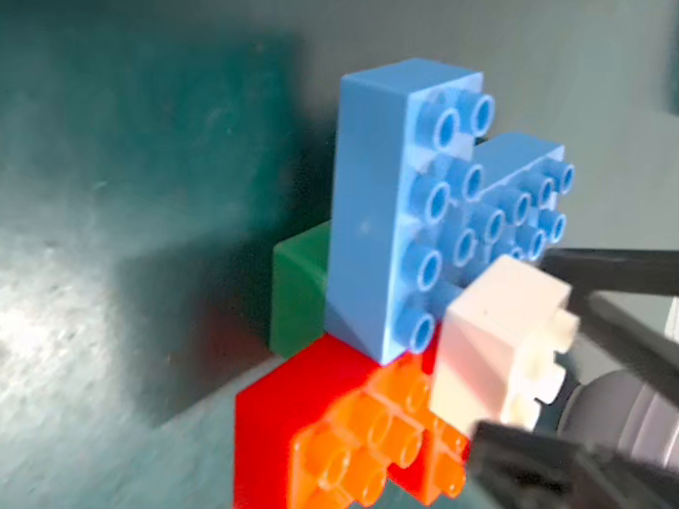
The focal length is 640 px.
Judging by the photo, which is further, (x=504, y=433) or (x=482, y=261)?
(x=482, y=261)

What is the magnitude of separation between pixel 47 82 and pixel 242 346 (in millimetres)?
89

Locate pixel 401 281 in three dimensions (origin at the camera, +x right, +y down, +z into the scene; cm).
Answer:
(1.3, 0.5, 15.1)

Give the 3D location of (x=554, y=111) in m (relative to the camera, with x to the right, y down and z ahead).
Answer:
(0.096, -0.062, 0.297)

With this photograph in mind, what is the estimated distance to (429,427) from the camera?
18.5 cm

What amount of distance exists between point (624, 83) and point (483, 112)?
0.25 m

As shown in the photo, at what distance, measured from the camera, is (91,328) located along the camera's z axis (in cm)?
13.3

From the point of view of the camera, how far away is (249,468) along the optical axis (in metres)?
0.15

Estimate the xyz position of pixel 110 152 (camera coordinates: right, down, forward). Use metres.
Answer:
(-0.046, -0.019, 0.121)

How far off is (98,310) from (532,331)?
9.6cm

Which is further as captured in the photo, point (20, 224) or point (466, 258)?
point (466, 258)

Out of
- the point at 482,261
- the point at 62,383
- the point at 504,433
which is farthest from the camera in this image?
the point at 482,261

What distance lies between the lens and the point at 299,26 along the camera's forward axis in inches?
5.93

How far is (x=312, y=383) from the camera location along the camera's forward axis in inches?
5.90

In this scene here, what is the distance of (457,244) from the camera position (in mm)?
164

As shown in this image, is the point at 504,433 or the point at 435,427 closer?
the point at 504,433

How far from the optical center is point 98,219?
4.91 inches

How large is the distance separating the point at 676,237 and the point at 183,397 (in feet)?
1.85

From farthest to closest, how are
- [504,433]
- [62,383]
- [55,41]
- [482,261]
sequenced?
[482,261], [504,433], [62,383], [55,41]

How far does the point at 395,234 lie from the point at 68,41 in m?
0.08

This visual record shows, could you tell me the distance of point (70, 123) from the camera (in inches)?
4.42

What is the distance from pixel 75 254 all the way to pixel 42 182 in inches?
0.67

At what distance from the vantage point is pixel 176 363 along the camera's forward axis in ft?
0.52
